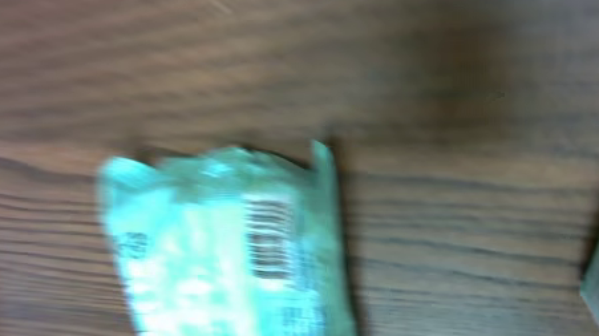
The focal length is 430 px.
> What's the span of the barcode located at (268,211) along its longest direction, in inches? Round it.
Approx. 1 in.
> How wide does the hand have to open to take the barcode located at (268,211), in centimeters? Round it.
Approx. 1 cm.
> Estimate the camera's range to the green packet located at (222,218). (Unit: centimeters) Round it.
Approx. 12 cm.
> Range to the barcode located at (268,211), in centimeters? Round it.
Approx. 12 cm.
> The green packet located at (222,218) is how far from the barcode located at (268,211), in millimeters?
Approx. 13 mm.
